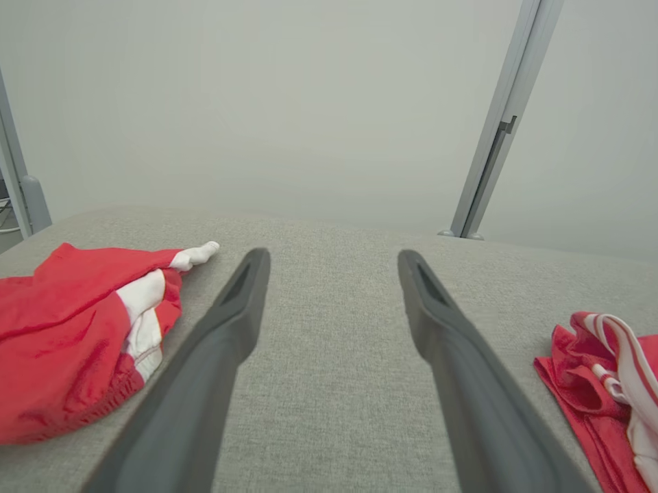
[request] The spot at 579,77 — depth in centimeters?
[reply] 56.5 cm.
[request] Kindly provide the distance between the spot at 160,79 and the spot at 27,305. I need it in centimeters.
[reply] 55.7 cm.
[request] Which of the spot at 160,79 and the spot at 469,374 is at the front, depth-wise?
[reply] The spot at 469,374.
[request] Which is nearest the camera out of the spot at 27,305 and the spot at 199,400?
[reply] The spot at 199,400.
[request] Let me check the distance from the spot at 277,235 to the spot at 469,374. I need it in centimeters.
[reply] 34.6 cm.
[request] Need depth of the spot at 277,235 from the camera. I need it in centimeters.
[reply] 39.6 cm.
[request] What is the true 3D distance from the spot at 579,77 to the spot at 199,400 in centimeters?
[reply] 77.0 cm.
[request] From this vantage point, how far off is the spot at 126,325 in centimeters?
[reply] 21.1 cm.
